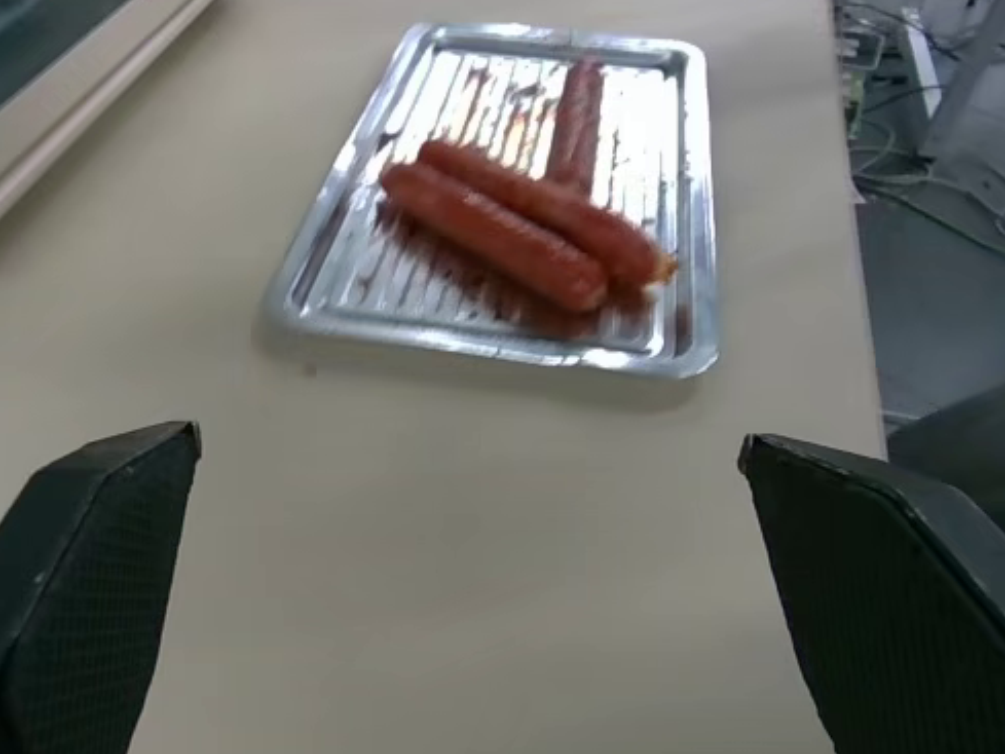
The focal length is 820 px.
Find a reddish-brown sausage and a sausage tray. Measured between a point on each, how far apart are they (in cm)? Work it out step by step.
Reddish-brown sausage: pixel (518, 247), depth: about 29.1 cm
Sausage tray: pixel (467, 83), depth: about 40.9 cm
Difference in the image plane: about 10.6 cm
Depth difference = 40.9 - 29.1 = 11.8 cm
Total distance = sqrt(difference in the image plane^2 + depth difference^2) = sqrt(10.6^2 + 11.8^2) = 15.9 cm
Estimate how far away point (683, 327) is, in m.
0.28
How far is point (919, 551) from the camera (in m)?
0.07
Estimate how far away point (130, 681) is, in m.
0.08
